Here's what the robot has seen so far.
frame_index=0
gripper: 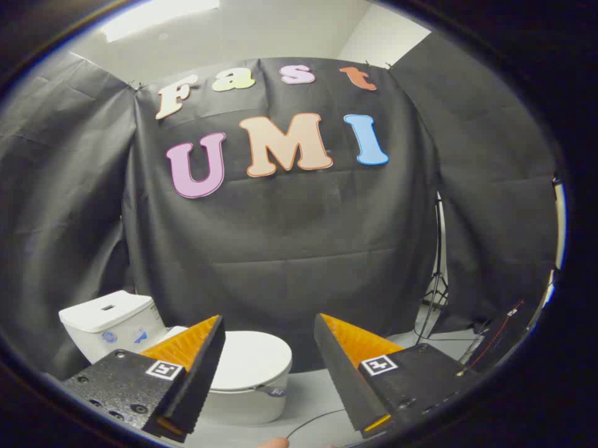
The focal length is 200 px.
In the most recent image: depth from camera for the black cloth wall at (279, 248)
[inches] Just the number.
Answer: 31.2
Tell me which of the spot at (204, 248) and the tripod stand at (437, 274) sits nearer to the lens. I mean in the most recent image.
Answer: spot at (204, 248)
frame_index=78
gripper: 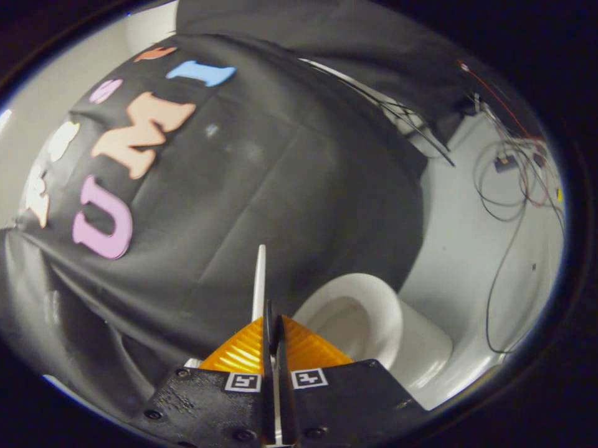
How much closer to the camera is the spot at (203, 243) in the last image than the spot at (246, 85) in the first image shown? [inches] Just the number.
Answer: 10.5
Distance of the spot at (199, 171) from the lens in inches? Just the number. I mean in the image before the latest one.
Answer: 31.6
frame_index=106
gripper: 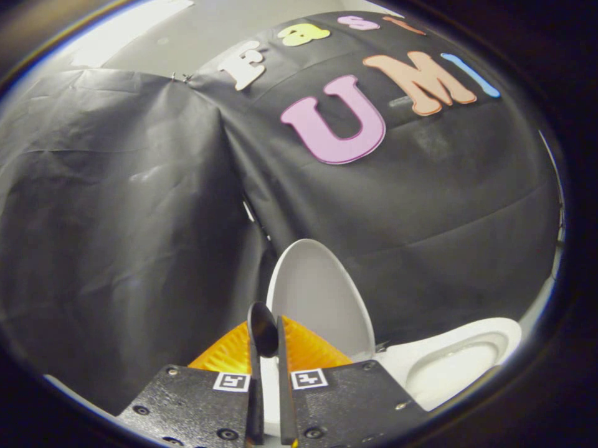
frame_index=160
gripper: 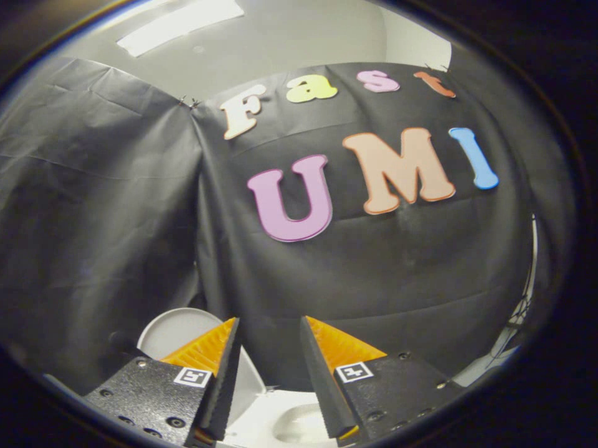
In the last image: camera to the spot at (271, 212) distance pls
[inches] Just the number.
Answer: 29.6
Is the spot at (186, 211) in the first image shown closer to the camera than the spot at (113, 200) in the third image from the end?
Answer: nope
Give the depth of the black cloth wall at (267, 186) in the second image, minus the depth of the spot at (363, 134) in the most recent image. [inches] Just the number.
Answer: -3.9
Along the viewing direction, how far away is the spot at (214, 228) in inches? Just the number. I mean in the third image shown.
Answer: 20.2
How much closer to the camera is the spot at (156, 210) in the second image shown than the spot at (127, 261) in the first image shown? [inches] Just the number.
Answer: 4.4
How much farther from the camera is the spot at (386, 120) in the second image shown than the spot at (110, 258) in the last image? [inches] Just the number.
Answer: 11.7
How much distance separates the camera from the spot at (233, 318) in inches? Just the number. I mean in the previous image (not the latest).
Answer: 17.3
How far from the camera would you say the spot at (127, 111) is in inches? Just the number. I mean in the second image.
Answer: 18.6
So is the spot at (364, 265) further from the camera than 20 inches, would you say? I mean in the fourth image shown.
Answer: yep
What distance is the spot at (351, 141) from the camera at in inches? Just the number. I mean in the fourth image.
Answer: 27.6
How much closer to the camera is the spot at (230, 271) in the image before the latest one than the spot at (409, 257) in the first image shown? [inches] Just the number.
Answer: 13.4
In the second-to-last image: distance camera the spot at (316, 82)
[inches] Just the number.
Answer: 22.5
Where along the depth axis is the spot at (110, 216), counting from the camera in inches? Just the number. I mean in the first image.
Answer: 23.5
